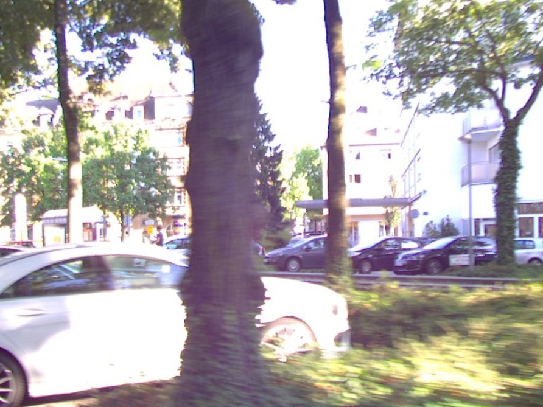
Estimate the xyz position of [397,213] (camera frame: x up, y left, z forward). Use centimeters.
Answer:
(-115, -1409, 6808)

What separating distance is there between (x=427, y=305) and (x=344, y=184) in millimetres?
68000

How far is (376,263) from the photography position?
2159 centimetres

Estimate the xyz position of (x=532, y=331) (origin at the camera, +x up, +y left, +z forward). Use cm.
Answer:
(-105, -219, 506)

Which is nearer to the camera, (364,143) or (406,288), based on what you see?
(406,288)

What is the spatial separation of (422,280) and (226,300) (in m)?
3.66

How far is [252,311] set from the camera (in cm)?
560

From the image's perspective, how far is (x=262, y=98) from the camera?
141 inches

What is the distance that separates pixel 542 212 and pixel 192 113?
31582mm

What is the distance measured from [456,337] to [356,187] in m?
68.6

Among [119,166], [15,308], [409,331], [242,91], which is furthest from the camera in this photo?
[119,166]

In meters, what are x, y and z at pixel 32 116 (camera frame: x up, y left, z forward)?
(3.42, 9.75, 24.97)

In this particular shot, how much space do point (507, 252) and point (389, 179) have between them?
169 ft

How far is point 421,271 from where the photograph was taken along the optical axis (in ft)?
25.8

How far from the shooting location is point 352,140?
75042 millimetres

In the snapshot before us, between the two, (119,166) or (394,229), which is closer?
(119,166)

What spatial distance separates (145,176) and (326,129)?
2475 centimetres

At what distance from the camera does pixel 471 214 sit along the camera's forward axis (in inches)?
702

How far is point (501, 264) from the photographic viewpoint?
17585mm

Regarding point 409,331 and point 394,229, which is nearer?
point 409,331

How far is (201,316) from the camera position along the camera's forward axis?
5445 millimetres

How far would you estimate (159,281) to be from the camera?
5.38 meters

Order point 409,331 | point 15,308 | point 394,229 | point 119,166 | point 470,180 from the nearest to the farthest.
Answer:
point 15,308
point 409,331
point 470,180
point 119,166
point 394,229
